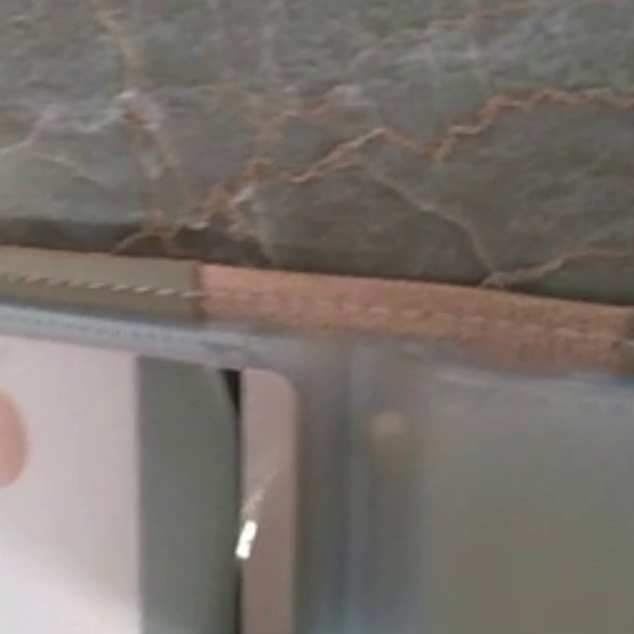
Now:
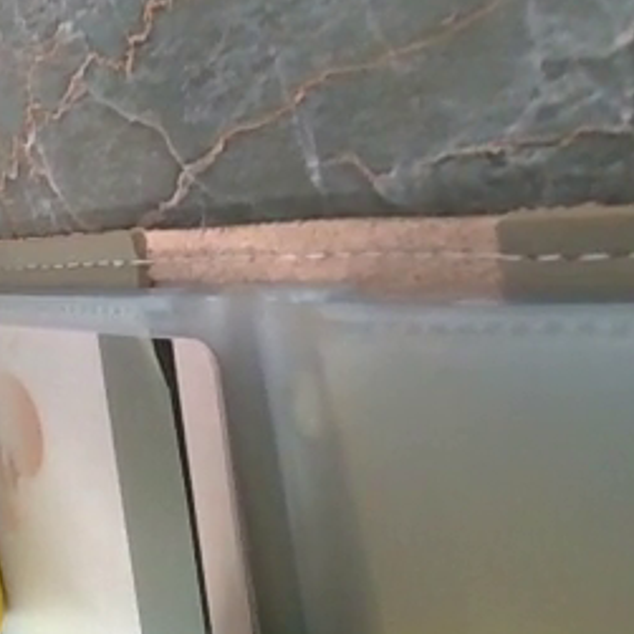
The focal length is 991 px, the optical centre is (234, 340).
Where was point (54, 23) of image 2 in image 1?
[328, 82]
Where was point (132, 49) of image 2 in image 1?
[452, 138]
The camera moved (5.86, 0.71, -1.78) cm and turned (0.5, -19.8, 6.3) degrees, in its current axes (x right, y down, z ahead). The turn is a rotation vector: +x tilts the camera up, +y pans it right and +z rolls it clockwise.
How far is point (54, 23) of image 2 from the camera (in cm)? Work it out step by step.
Match in image 1: (328, 82)
Lens distortion: small
Corrected for the turn = (328, 82) rotated by (-0.5, 19.8, -6.3) degrees = (666, 38)
Parallax in x = 666 - 54 = 612 px
Pixels from centre = 666 - 234 = 432 px
Depth = (focal length * move right - pixels from centre * move ahead) / parallax = (991 * 5.86 - 432 * (-1.78)) / 612 = (5807.26 - (-768.96)) / 612 = 6576.22 / 612 = 10.7 cm
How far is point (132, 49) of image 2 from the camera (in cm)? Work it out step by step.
Match in image 1: (452, 138)
Lens distortion: small
Corrected for the turn = (452, 138) rotated by (-0.5, 19.8, -6.3) degrees = (828, 71)
Parallax in x = 828 - 132 = 696 px
Pixels from centre = 828 - 234 = 594 px
Depth = (focal length * move right - pixels from centre * move ahead) / parallax = (991 * 5.86 - 594 * (-1.78)) / 696 = (5807.26 - (-1057.32)) / 696 = 6864.58 / 696 = 9.9 cm
